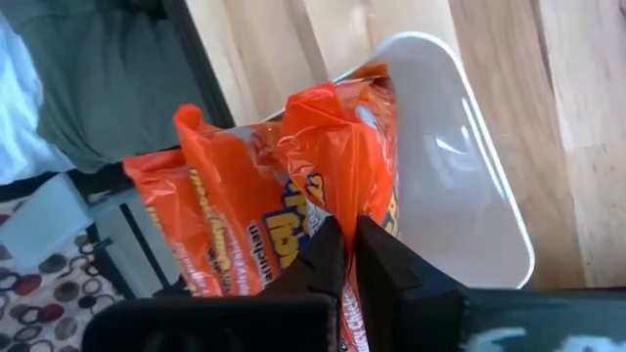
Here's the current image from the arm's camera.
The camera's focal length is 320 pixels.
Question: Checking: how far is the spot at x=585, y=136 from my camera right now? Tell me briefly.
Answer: 19.0 centimetres from the camera.

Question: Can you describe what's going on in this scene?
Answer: A dark gripper reaches toward shiny red-orange packets by a white plastic bin on a pale wooden surface. Off to the left are folded-looking dark green and light blue fabrics and a spotted patterned material.

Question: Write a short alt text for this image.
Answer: A dark gripper at bright orange packets beside a white bin on a wooden surface.

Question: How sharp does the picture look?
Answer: Somewhat soft and slightly blurry

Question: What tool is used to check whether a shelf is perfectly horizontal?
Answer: A spirit level

